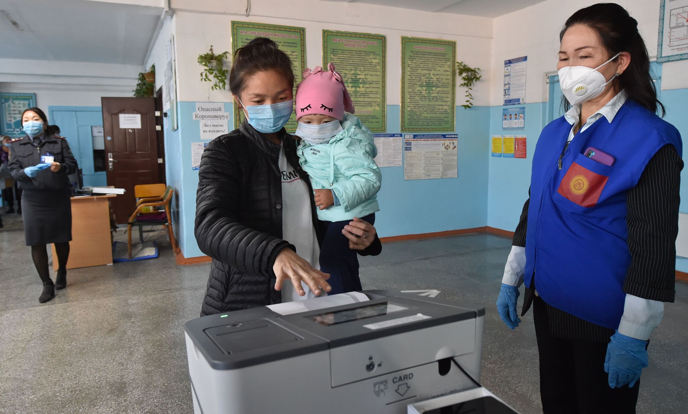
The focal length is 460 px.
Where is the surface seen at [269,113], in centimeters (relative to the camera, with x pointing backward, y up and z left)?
(-122, 25, 20)

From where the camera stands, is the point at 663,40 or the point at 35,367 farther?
the point at 663,40

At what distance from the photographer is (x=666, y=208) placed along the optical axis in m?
1.14

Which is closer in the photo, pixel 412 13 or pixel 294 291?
pixel 294 291

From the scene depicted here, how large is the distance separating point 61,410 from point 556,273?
231 centimetres

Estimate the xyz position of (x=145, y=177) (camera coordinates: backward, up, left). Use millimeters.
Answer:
(-7551, 492, 3290)

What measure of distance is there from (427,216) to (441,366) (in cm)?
538

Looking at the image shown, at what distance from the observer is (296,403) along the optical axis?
63 centimetres

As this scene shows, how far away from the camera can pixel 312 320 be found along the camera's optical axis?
73cm

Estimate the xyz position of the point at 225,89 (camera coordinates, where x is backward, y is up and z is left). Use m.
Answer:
(-4.84, 1.25, 1.26)

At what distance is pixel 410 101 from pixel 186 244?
3175 millimetres

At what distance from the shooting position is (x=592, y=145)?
1.26 m

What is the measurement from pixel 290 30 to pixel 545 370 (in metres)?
4.51

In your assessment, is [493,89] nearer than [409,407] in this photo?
No

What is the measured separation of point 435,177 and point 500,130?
108cm

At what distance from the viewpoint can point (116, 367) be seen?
2.62 meters

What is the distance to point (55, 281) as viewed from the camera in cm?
435

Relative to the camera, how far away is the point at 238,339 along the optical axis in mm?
654

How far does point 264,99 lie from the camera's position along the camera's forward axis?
1207mm

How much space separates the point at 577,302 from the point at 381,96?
4580 mm

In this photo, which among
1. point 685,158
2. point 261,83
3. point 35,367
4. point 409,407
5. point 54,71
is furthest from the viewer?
point 54,71

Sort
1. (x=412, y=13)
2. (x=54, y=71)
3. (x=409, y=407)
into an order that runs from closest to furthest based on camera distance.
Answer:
(x=409, y=407)
(x=412, y=13)
(x=54, y=71)

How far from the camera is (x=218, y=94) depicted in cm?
482
